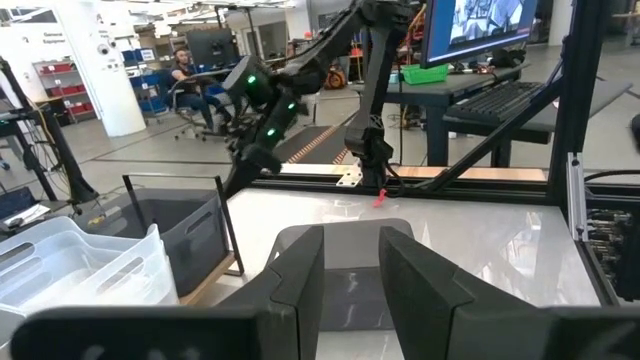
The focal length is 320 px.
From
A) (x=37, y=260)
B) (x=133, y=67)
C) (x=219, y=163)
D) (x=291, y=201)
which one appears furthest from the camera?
(x=133, y=67)

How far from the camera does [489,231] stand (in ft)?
1.83

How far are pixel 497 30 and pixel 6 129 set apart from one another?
3456mm

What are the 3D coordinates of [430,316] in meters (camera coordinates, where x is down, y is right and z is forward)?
(0.028, 0.022, 0.067)

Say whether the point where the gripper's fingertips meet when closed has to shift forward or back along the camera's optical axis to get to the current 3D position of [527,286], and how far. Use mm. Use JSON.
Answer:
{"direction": "forward", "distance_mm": 325}

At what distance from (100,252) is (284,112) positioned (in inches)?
13.64

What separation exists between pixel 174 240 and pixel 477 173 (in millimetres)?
636

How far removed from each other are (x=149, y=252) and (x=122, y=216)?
0.729 ft

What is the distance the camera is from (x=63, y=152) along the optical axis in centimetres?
283.8

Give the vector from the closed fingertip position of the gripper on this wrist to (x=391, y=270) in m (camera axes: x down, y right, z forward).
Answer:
(0.005, 0.009, -0.020)

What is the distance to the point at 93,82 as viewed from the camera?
15.371 feet

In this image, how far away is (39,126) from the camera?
2601 mm

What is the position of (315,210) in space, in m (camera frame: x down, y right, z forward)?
(0.061, -0.016, 0.716)

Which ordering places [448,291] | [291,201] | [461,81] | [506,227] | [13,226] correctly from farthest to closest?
[13,226] → [461,81] → [291,201] → [506,227] → [448,291]

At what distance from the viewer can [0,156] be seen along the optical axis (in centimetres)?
344.9

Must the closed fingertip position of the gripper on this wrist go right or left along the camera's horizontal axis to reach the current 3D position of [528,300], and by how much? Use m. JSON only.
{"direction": "right", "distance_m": 0.255}

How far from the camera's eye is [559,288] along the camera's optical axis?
42.4cm

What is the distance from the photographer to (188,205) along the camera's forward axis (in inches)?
20.81

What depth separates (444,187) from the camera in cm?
67.9

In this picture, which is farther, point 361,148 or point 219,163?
point 219,163

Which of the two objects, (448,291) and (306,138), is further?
(306,138)

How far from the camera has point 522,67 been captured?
1.24 m

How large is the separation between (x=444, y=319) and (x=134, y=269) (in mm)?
369

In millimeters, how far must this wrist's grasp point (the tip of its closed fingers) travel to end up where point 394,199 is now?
615

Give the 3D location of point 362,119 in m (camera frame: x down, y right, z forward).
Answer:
(-0.135, 0.084, 0.690)

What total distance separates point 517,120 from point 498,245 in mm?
226

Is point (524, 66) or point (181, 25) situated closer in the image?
point (524, 66)
